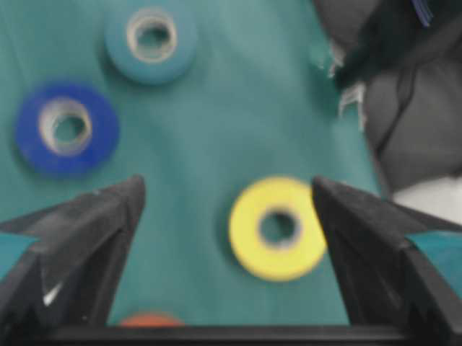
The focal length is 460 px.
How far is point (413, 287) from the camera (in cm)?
9.3
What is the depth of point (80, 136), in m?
0.361
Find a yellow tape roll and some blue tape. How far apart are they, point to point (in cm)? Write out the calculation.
Yellow tape roll: at (286, 196), depth ≈ 35.6 cm
Blue tape: at (55, 165), depth ≈ 34.7 cm
Offset across the image ≈ 17.7 cm
Depth offset = 35.6 - 34.7 = 0.9 cm
Total distance = √(offset across the image² + depth offset²) = √(17.7² + 0.9²) = 17.7 cm
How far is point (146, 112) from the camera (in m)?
0.372
